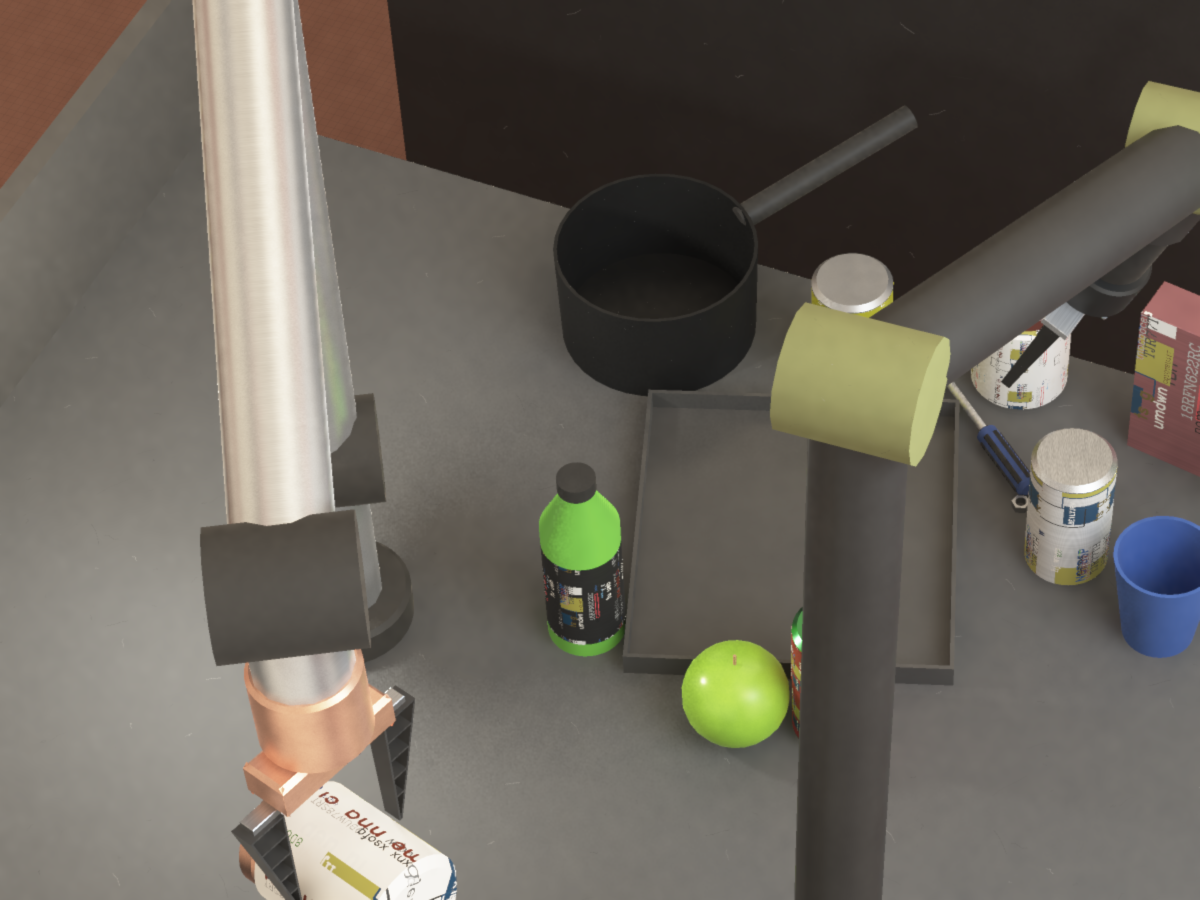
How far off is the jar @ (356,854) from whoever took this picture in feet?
7.2
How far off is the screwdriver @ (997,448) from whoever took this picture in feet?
9.3
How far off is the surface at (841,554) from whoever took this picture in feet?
6.5
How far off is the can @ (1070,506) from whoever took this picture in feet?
8.8
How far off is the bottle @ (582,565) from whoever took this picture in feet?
8.7
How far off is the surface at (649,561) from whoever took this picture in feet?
9.2
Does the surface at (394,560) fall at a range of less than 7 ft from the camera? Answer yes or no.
No
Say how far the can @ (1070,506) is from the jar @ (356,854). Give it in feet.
2.4
